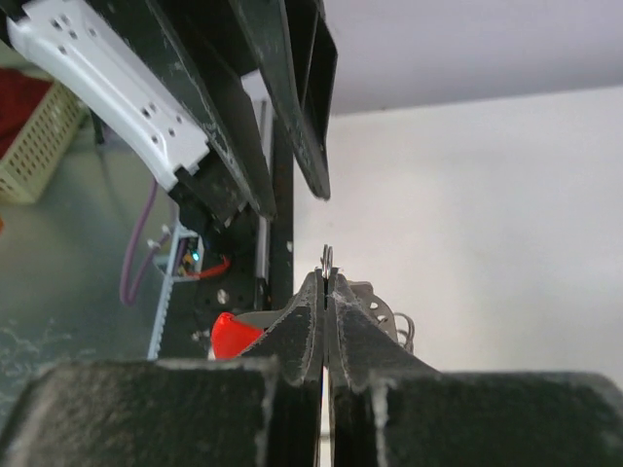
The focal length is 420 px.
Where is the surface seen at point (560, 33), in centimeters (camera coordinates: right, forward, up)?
(40.2, 65.5, 32.4)

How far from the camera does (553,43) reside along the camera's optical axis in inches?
26.25

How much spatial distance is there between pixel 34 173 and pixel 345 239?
48.4 centimetres

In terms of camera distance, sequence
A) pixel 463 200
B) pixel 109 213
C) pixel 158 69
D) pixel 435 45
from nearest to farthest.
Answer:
pixel 158 69 < pixel 463 200 < pixel 109 213 < pixel 435 45

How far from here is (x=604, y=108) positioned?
63.2cm

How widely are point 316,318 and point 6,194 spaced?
0.703 meters

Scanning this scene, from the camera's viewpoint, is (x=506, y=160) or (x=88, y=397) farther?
(x=506, y=160)

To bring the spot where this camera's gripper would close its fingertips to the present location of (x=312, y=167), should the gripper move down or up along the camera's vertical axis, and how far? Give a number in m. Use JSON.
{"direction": "up", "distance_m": 0.042}

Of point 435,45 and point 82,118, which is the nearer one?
point 435,45

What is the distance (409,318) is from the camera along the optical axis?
1.529 feet

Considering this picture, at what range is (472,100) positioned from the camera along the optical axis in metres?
0.752

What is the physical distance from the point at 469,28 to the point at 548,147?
22.7 cm

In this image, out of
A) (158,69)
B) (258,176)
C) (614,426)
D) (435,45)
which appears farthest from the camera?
(435,45)

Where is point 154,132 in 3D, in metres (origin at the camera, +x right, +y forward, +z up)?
(-0.153, 0.416, 0.098)

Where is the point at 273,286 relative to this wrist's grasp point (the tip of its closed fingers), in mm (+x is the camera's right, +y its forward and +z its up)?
(-52, 371, -48)

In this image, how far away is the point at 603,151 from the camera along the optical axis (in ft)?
1.899

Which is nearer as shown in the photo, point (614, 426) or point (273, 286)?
point (614, 426)

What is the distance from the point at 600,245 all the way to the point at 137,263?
0.583m

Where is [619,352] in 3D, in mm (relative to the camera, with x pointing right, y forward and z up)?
(316, 412, -122)

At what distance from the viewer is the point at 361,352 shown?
7.9cm

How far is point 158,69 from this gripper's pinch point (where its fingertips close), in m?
0.097

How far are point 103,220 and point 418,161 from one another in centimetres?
46.5

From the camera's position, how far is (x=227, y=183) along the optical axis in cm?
44.9

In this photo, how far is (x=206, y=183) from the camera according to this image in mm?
437

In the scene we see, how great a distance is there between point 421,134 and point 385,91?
13.9 centimetres

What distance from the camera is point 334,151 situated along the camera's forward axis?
65.0 centimetres

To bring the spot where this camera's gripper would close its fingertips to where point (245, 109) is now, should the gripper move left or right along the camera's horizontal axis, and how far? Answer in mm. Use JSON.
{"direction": "left", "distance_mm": 34}
